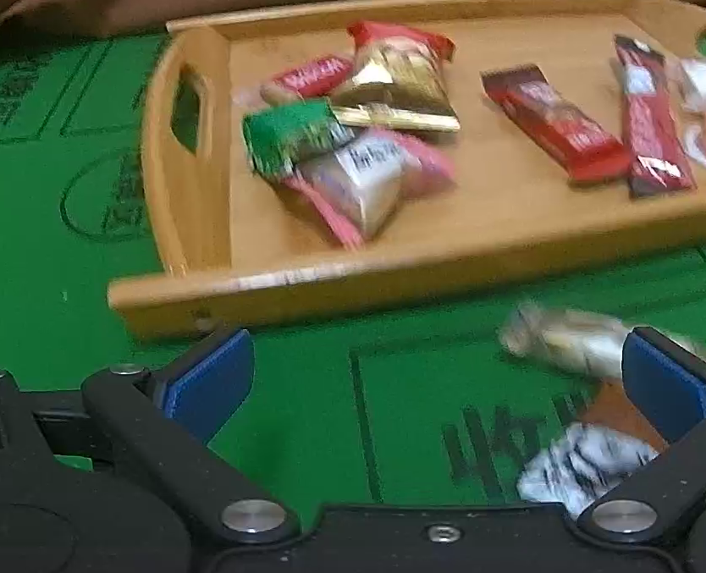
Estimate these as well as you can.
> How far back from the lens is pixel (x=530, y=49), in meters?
approx. 0.37 m
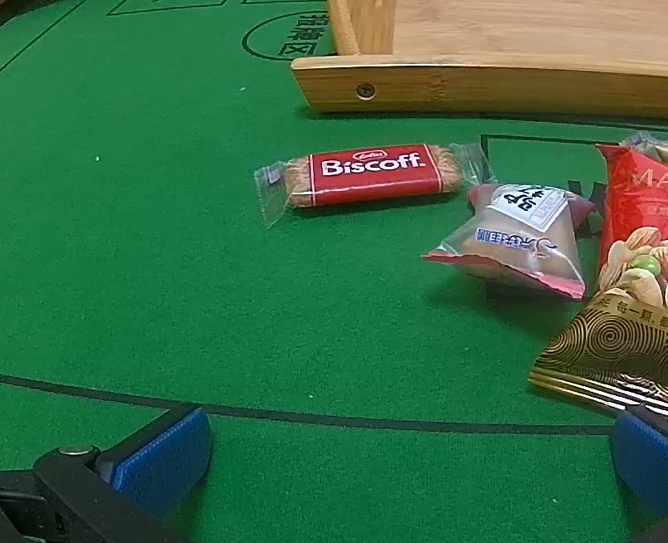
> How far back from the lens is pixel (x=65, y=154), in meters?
approx. 0.28 m
